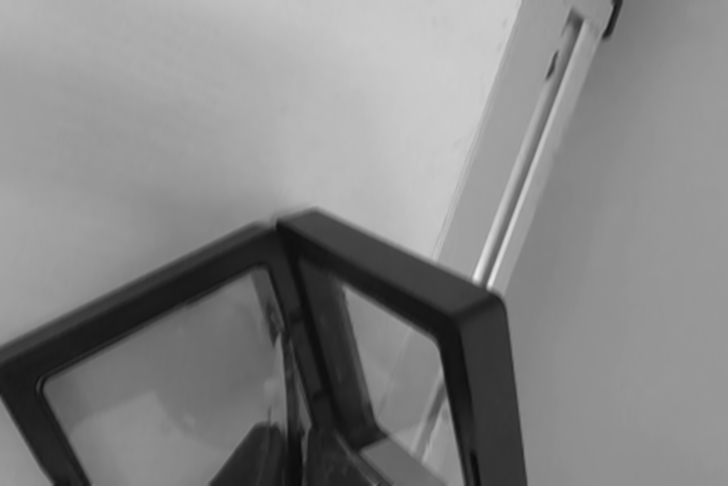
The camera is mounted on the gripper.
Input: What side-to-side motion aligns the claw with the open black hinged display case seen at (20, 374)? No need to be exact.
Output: Best guess: 54 mm to the left.
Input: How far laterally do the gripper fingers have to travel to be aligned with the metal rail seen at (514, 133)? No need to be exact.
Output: Close to 72 mm to the right.
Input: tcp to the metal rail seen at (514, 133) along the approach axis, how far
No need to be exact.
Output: About 124 mm, forward only.
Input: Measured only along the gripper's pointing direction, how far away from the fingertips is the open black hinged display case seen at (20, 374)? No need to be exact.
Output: 8 mm ahead.
